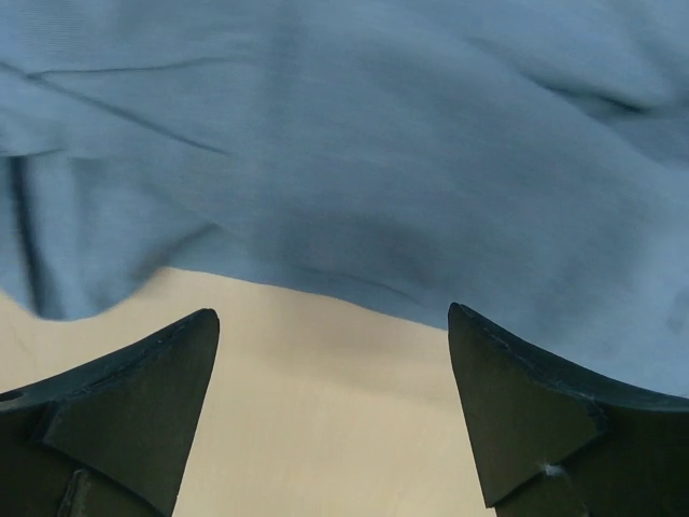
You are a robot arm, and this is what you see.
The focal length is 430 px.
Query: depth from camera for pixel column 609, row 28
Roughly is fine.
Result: 14 cm.
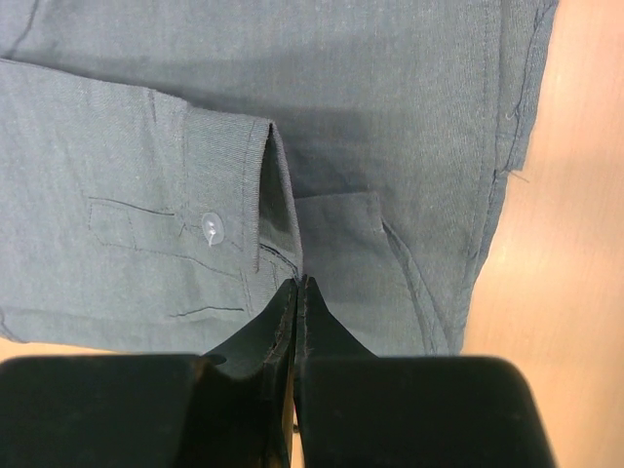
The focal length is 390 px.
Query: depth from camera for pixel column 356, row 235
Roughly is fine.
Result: 19 cm.
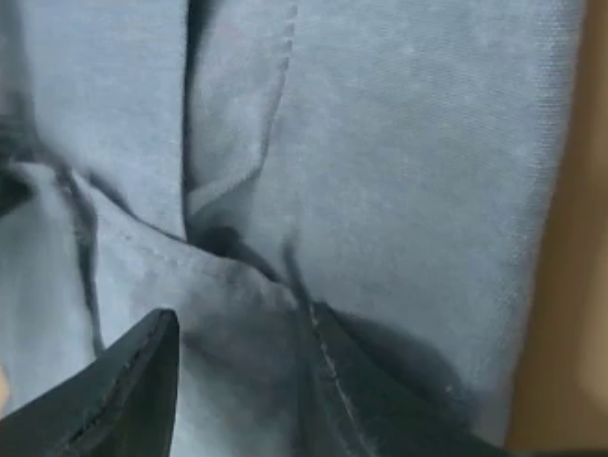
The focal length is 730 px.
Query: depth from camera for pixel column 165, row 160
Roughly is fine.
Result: 17 cm.
